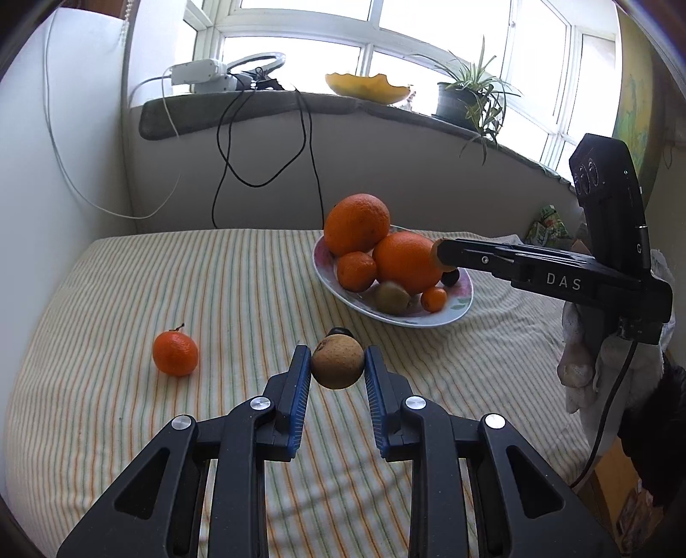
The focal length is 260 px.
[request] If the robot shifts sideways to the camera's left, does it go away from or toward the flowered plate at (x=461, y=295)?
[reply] Away from.
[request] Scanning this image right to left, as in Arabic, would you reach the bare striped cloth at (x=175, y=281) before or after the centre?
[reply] After.
